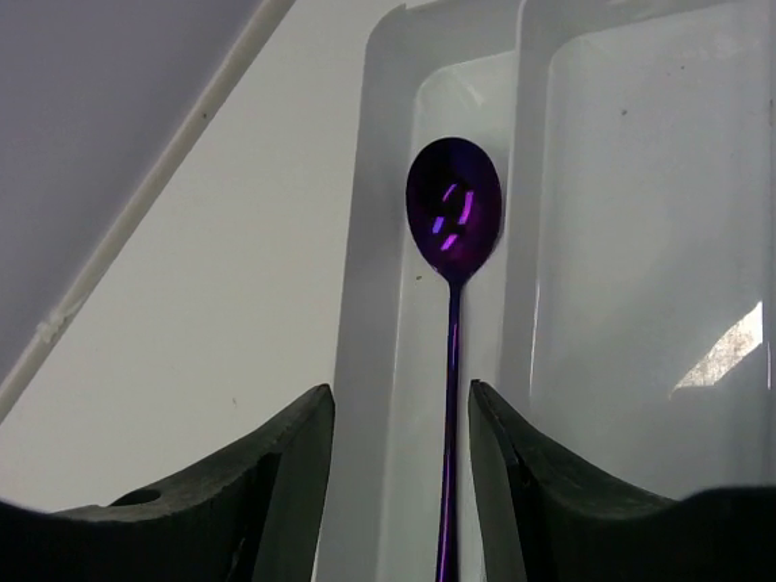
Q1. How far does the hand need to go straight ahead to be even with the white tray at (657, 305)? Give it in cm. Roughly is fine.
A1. Looks like 4 centimetres.

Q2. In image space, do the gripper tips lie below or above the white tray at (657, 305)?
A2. In the photo, the gripper tips are below the white tray at (657, 305).

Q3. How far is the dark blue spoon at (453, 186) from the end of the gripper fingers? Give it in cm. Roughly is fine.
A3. 10 centimetres in a straight line.

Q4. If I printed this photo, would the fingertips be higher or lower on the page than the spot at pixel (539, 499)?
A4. In the photo, the fingertips appear higher than the spot at pixel (539, 499).

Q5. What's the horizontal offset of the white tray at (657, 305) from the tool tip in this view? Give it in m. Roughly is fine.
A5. 0.09 metres to the right, approximately.

